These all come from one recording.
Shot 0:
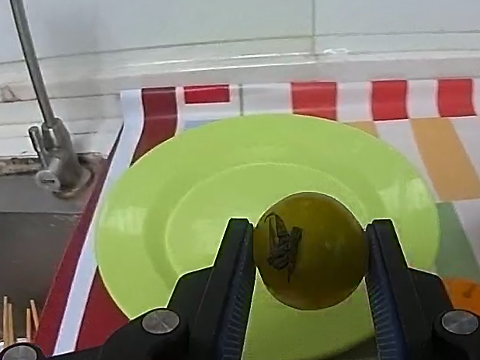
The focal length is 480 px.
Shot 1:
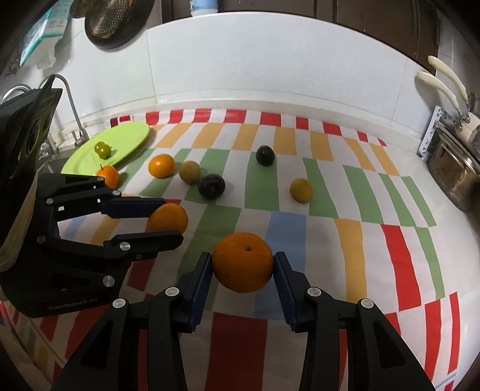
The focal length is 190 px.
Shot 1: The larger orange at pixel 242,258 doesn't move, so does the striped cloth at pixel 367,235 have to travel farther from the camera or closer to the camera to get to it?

Closer.

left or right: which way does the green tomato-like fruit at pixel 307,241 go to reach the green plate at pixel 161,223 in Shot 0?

Left.

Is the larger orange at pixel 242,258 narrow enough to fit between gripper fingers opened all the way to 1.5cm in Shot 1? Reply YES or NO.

NO.

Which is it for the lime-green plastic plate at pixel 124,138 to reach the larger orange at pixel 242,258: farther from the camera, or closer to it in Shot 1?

Closer.

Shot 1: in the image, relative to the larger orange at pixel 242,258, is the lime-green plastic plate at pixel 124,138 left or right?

Left.

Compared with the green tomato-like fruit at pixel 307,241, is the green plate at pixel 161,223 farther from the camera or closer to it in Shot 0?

Farther.

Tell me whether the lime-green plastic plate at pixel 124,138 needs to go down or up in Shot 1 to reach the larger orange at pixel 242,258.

Down.

